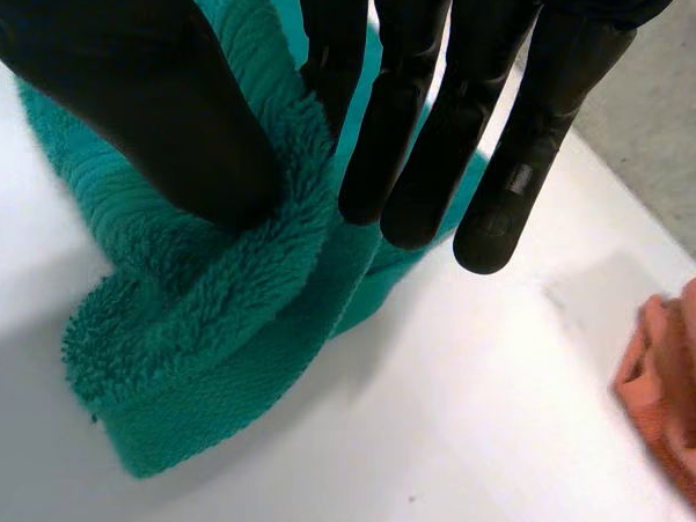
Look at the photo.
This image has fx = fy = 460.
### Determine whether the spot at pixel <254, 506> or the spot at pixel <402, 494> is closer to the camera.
the spot at pixel <254, 506>

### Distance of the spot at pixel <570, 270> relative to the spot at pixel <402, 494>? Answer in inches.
about 9.5 inches

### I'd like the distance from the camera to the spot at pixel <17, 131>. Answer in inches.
about 6.1 inches

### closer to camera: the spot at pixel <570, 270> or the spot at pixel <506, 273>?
the spot at pixel <506, 273>

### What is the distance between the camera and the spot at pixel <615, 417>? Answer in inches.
about 10.3 inches

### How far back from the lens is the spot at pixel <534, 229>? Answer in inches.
about 13.4 inches

